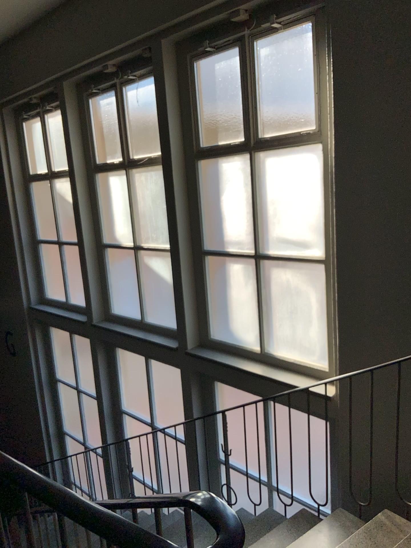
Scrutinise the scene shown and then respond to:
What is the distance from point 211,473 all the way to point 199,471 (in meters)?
0.17

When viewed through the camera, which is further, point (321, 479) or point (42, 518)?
point (321, 479)

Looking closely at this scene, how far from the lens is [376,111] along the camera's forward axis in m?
2.58

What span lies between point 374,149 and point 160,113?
2.09m

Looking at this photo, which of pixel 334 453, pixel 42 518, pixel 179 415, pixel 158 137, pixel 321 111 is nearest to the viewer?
pixel 42 518

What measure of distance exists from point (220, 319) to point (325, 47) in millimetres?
2375

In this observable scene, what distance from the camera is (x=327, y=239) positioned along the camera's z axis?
295cm

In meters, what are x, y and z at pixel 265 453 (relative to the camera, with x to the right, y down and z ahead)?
(0.43, 1.34, 3.38)

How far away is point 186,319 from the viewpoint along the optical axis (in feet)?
14.1

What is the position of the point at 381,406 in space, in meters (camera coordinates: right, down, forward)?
(1.10, 0.84, 2.88)

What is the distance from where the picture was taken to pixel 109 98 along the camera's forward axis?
4723mm

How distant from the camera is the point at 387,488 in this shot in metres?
2.91

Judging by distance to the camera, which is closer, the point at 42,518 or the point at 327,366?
the point at 42,518

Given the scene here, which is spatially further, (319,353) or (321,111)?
(319,353)

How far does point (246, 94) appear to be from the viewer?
3.46 meters

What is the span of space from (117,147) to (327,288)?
280 centimetres

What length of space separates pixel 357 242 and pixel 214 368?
1.85 metres

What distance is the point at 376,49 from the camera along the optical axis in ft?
8.28

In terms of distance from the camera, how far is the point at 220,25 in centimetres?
348

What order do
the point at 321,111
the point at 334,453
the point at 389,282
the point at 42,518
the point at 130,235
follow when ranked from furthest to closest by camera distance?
the point at 130,235
the point at 334,453
the point at 321,111
the point at 389,282
the point at 42,518

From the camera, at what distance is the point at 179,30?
3668 millimetres

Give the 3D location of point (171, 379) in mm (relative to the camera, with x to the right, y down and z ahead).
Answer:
(-361, 1097, 4730)

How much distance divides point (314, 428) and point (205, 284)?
5.10 feet
